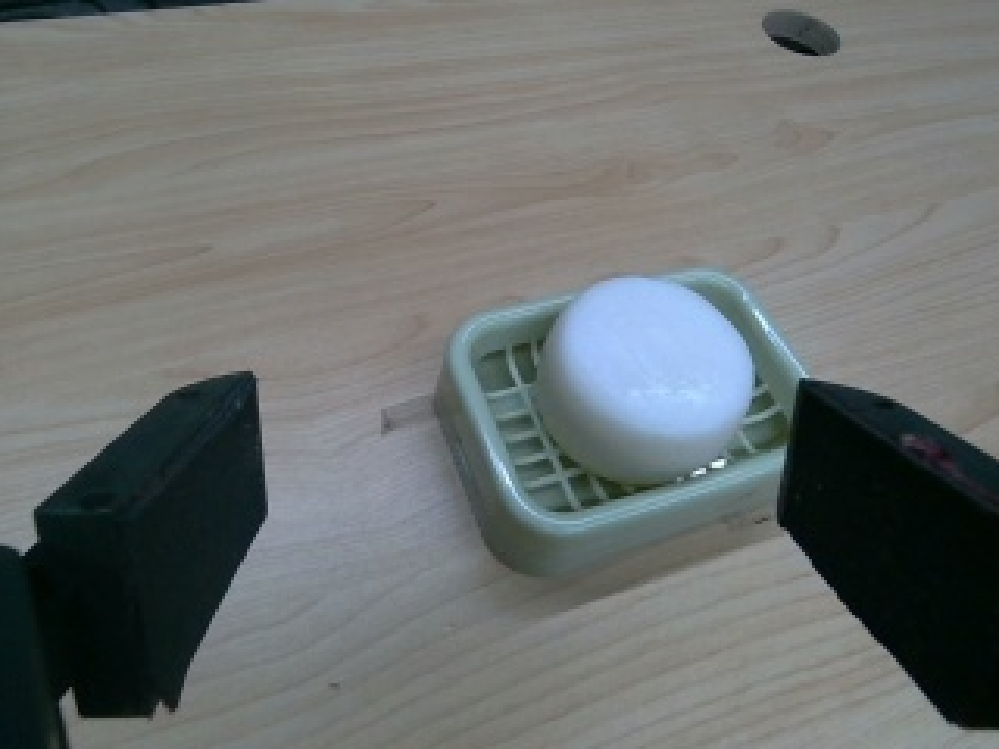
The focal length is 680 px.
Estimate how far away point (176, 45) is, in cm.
34.5
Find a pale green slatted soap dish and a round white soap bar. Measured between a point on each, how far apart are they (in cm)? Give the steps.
Pale green slatted soap dish: at (516, 516), depth ~ 19.9 cm
Round white soap bar: at (644, 376), depth ~ 20.2 cm
Difference in the image plane ~ 5.6 cm
Depth difference = 20.2 - 19.9 = 0.3 cm
Total distance = sqrt(difference in the image plane**2 + depth difference**2) = sqrt(5.6**2 + 0.3**2) = 5.6 cm
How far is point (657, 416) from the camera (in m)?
0.20
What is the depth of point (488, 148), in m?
0.33
